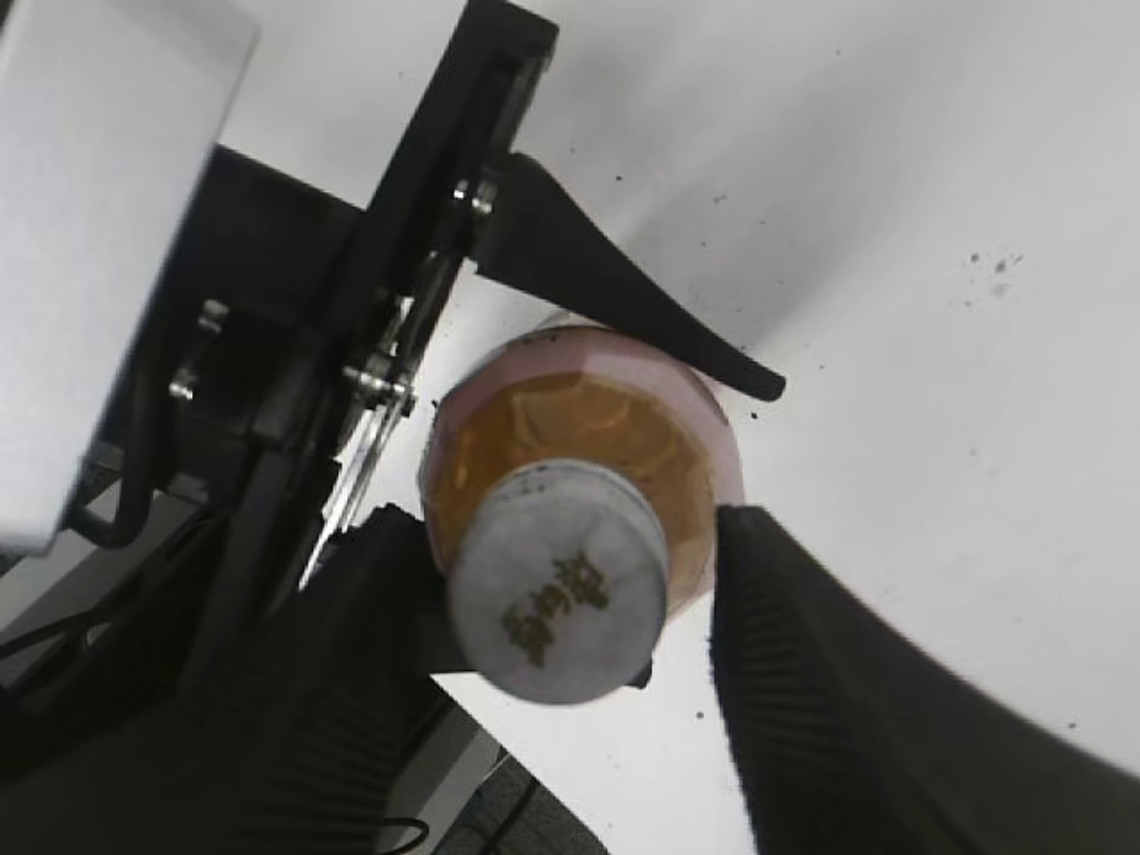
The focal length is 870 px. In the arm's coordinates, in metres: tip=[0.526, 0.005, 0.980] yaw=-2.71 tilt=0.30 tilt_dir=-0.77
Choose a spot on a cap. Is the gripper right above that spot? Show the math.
Cap: pixel (558, 604)
Where the gripper would land: (566, 577)
Offset right in the picture ~ 0.000 m
Offset up in the picture ~ 0.001 m
Picture right, in the arm's axes = (cos(yaw), sin(yaw)) = (cos(-2.71), sin(-2.71)) = (-0.908, -0.418)
Picture up, in the arm's axes = (-sin(yaw), cos(yaw)) = (0.418, -0.908)
Move = offset right * picture right + offset up * picture up = 0.000 * (-0.908, -0.418) + 0.001 * (0.418, -0.908) = (0.000, -0.001) m
New position = tip + move = (0.526, 0.005) + (0.000, -0.001) = (0.526, 0.004) m
Length of the move = sqrt(0.000**2 + (-0.001)**2) = 0.001 m
Lined up (within 0.02 m)? 0.001 < 0.02, so yes
